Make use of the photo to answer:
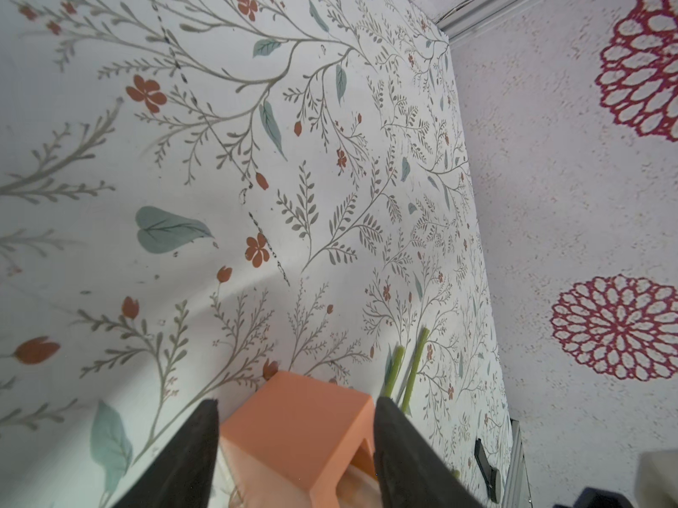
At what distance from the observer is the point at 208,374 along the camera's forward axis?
0.116 meters

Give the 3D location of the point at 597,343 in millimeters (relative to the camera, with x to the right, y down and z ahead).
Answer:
(434, 144, 548)

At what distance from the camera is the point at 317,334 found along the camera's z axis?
173mm

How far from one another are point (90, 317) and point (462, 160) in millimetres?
445

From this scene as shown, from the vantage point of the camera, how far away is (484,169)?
0.585 meters

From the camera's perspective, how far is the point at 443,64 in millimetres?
405

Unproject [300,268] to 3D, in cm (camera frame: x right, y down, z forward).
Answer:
(-2.4, 0.8, 16.6)

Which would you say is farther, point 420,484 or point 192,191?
point 192,191

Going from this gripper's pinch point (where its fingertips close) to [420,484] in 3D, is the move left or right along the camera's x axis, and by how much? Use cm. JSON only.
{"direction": "right", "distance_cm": 3.0}

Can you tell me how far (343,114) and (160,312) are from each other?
180mm

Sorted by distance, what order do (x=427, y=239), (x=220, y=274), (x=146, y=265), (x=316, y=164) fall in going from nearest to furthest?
(x=146, y=265)
(x=220, y=274)
(x=316, y=164)
(x=427, y=239)

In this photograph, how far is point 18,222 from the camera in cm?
7.4

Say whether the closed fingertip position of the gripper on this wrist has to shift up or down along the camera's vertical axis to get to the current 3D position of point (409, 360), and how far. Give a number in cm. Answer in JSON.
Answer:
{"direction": "down", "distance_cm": 4.0}

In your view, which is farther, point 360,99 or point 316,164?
point 360,99

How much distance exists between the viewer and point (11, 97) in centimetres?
7.5

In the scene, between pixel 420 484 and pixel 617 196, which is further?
pixel 617 196

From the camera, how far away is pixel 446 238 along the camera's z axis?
1.218 ft

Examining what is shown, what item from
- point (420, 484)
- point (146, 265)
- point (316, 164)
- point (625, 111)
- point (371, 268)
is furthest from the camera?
point (625, 111)

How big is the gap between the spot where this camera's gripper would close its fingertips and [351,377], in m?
0.106

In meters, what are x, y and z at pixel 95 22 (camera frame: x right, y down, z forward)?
(-0.090, -0.081, 0.094)

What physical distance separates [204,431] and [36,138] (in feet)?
0.331

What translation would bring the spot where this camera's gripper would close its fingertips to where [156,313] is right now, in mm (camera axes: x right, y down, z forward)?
(-58, -28, 7)

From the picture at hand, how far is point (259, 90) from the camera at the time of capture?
153 millimetres

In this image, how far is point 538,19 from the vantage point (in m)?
0.500

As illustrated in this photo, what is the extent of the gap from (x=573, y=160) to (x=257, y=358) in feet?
1.957

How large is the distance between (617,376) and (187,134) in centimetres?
71.7

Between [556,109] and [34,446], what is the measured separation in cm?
68.1
